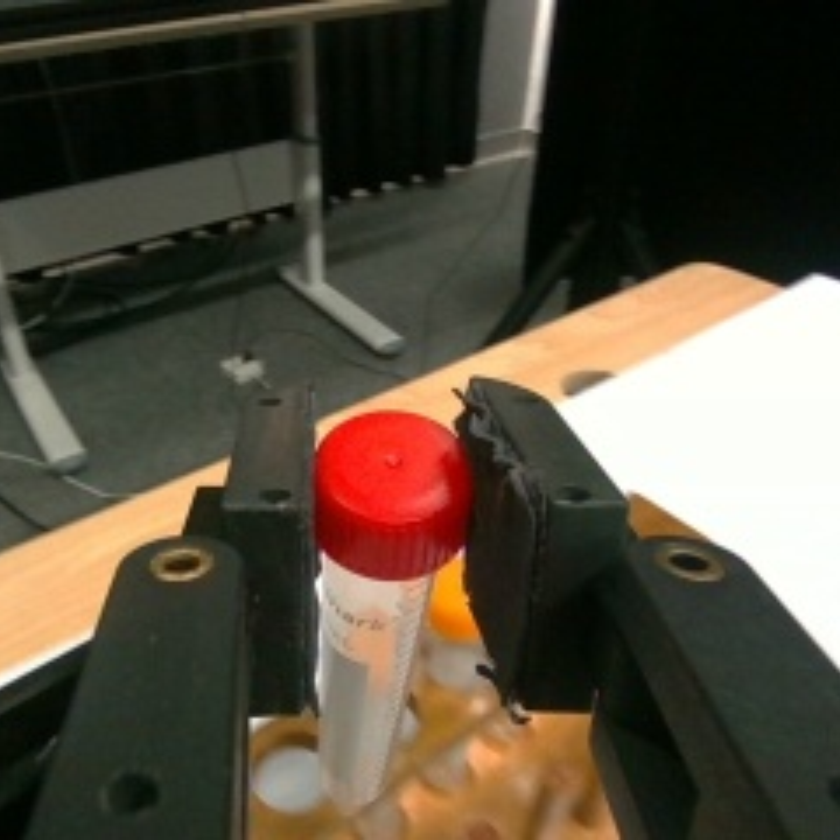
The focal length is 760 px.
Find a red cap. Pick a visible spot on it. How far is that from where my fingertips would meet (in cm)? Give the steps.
Where the fingertips would meet: pixel (383, 471), depth ~ 11.4 cm
Red cap: pixel (393, 502), depth ~ 8.7 cm
Forward = object depth - fingertip depth = 8.7 - 11.4 = -2.7 cm
Right of the fingertips ~ -0.1 cm
Down from the fingertips ~ 0.2 cm
Total distance = sqrt(forward**2 + right**2 + down**2) = sqrt((-2.7)**2 + (-0.1)**2 + 0.2**2) = 2.7 cm
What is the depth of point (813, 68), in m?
1.078
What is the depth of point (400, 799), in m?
0.262
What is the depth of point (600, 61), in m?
1.340
